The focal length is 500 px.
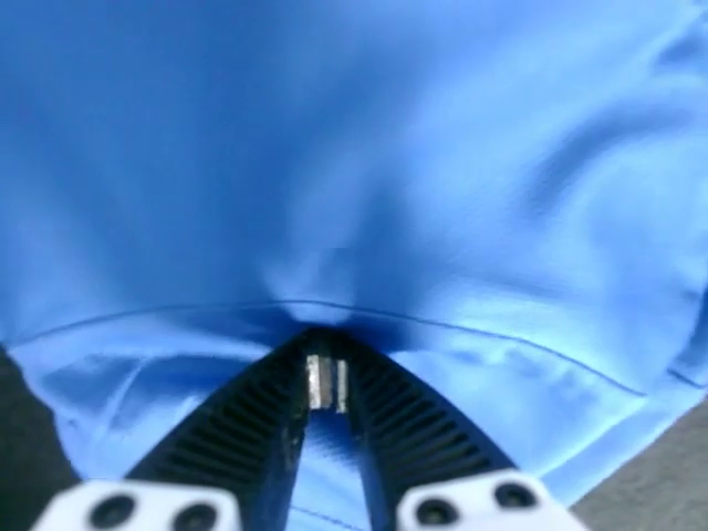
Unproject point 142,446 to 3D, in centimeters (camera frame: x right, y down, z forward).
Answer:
(-5.4, 4.9, 13.2)

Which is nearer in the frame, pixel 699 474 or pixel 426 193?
pixel 426 193

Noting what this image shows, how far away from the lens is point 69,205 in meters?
0.118

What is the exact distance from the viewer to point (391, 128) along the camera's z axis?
0.110 metres

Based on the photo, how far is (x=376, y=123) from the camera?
0.359ft

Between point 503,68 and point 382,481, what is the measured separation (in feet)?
0.274

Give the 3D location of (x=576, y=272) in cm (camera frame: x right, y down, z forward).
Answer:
(5.3, 0.3, 11.8)

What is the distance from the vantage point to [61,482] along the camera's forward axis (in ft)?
0.505

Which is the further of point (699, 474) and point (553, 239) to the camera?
point (699, 474)

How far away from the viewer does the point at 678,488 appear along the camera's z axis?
14.4 centimetres

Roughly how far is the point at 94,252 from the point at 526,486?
0.106m

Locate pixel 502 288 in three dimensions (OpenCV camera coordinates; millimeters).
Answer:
(37, 7, 120)

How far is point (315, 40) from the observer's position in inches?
4.04

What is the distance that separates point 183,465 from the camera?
8.1cm

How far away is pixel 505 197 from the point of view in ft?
0.373

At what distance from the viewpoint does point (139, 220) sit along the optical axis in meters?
0.120

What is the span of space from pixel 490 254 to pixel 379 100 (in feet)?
0.143

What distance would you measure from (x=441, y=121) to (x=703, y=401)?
0.326 ft

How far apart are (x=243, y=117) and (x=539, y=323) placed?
8.3 cm

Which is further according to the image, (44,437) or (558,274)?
(44,437)

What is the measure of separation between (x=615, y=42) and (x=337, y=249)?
0.238 feet
